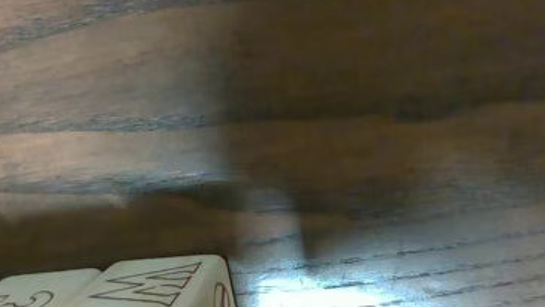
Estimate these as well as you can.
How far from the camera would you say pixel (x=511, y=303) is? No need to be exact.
approx. 11 cm

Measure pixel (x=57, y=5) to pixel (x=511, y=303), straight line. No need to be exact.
approx. 12 cm

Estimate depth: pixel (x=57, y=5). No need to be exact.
approx. 10 cm

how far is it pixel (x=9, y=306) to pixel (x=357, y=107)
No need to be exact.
approx. 9 cm

